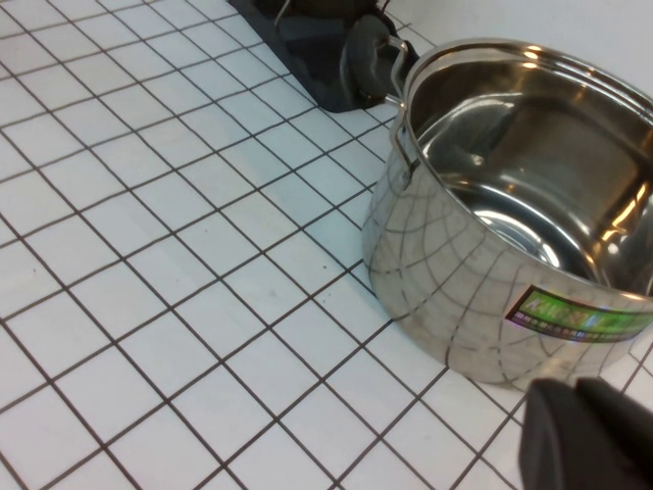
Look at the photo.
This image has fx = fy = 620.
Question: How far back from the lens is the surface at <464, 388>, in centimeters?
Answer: 40.9 centimeters.

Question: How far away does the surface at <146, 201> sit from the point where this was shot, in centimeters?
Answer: 43.6 centimeters.

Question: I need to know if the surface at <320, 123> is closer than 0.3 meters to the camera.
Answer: No.

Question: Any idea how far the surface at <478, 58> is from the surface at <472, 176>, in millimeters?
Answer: 106 millimeters.

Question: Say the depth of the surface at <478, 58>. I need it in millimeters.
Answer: 422 millimeters.

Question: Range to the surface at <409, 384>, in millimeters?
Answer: 400 millimeters.

